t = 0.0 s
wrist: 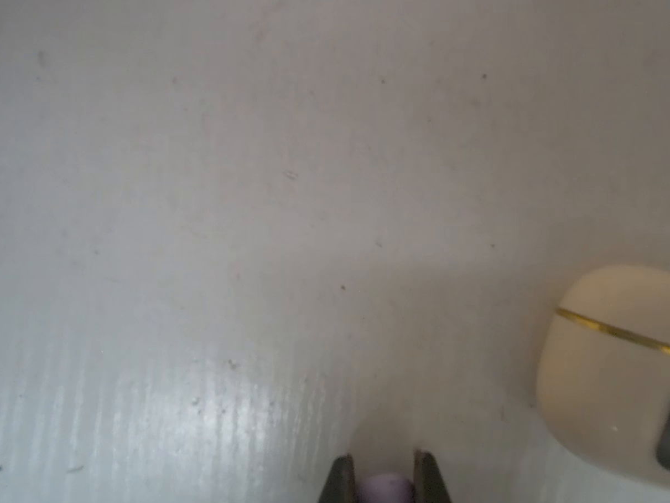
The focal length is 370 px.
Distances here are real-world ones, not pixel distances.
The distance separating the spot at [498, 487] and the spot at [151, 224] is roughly 11 centimetres.
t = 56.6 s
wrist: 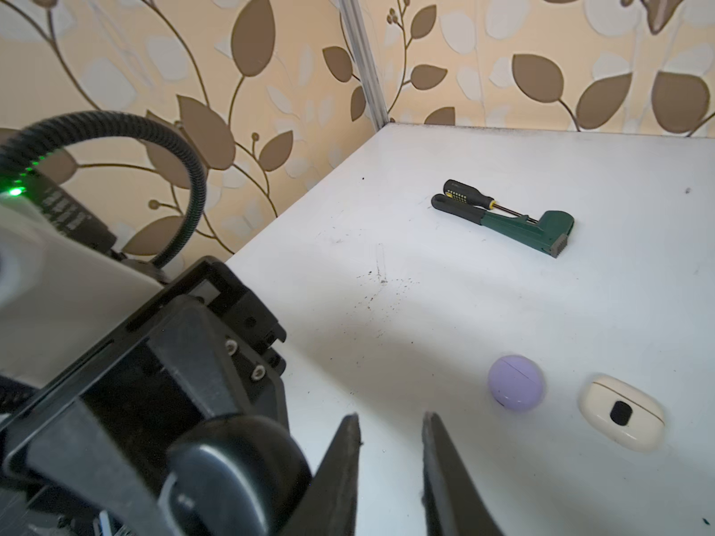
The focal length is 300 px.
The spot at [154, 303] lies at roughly 15 centimetres from the camera.
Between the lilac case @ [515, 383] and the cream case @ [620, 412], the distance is 8 centimetres.
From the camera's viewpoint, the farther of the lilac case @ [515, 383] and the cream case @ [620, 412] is the lilac case.
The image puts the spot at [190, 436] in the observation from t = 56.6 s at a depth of 8 centimetres.
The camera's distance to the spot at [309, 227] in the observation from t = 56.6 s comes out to 61 centimetres.
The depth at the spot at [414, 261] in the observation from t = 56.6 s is 45 centimetres.
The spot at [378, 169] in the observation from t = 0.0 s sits 9 centimetres from the camera.
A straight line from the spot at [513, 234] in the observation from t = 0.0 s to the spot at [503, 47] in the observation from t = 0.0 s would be 4 centimetres long.
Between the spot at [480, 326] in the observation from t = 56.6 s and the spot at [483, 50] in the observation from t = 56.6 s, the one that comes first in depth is the spot at [480, 326] in the observation from t = 56.6 s.
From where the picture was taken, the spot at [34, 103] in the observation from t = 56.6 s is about 45 centimetres away.
